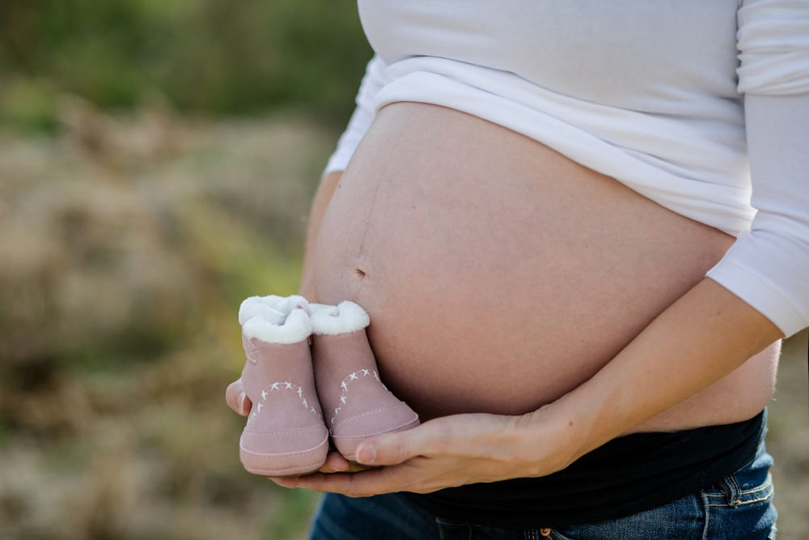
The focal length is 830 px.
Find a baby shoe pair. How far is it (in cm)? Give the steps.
Location: (310, 384)
Endpoints: (295, 297), (323, 462)
Apparent size = √((323 - 295)² + (462 - 297)²) = 167 px
True size ≈ 10.0 cm
Distance = focal length · true size / apparent size = 830 · 10.0 / 167 = 49.7 cm
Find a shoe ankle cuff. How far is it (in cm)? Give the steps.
Location: (275, 319)
Endpoints: (239, 315), (311, 323)
Apparent size = √((311 - 239)² + (323 - 315)²) = 72 px
True size ≈ 4.4 cm
Distance = focal length · true size / apparent size = 830 · 4.4 / 72 = 50.7 cm
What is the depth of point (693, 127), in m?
0.497
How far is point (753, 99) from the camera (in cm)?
46.4
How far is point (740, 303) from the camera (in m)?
0.447
